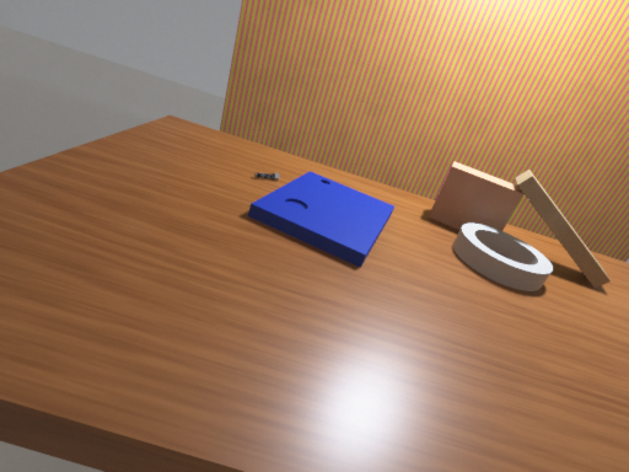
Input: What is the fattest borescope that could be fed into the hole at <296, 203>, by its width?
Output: 26 millimetres
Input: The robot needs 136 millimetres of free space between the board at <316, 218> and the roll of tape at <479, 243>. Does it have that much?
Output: No
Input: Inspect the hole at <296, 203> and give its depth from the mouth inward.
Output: 4 millimetres
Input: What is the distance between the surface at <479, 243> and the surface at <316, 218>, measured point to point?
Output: 195 millimetres
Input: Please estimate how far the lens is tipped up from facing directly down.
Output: 63°
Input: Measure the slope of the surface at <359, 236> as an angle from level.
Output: 0°
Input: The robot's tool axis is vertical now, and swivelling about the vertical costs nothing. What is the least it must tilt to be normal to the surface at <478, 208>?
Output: 90°
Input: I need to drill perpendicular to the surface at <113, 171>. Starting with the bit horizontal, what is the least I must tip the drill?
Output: 90°
